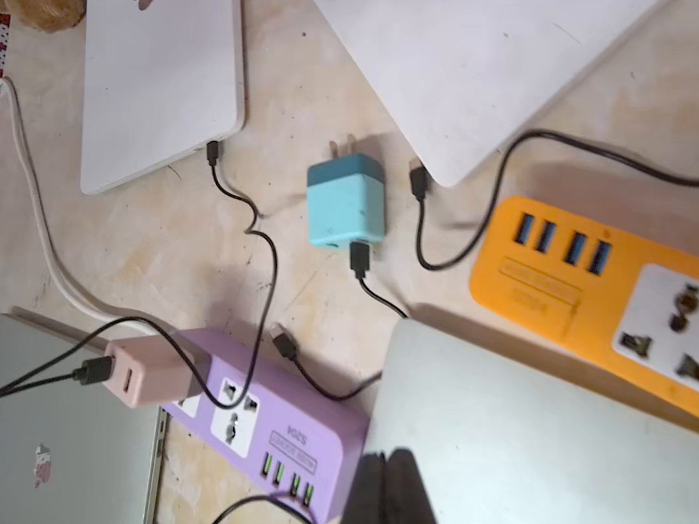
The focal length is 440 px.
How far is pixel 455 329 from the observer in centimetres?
22.8

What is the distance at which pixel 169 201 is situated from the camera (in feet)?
1.242

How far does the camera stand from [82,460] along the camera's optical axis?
1.310 ft

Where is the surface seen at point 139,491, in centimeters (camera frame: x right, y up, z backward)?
(-15.6, -16.1, -35.1)

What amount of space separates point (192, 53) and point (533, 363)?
1.076 ft

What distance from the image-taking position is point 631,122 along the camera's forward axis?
0.612 ft

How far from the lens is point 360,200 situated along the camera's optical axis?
0.238 m

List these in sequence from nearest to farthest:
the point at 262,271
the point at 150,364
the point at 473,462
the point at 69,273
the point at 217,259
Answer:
the point at 473,462 → the point at 150,364 → the point at 262,271 → the point at 217,259 → the point at 69,273

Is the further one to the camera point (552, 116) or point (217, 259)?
point (217, 259)

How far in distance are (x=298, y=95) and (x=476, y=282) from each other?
0.186 m

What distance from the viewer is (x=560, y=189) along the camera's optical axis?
0.202 m

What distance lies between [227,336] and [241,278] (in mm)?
39

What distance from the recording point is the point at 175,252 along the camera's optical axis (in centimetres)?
36.7

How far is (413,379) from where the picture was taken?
8.93 inches

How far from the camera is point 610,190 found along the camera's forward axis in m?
0.190

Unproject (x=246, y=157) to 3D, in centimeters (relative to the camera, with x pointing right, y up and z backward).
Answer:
(-7.5, 7.3, -32.9)

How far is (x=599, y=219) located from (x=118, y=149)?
392 mm

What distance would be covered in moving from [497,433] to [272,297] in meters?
0.166

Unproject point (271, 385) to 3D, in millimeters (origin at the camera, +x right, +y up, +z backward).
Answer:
(-44, -67, -264)

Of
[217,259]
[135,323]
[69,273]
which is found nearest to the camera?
[217,259]

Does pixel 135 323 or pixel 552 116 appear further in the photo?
pixel 135 323

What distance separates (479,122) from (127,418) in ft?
1.100

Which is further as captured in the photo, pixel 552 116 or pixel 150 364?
pixel 150 364
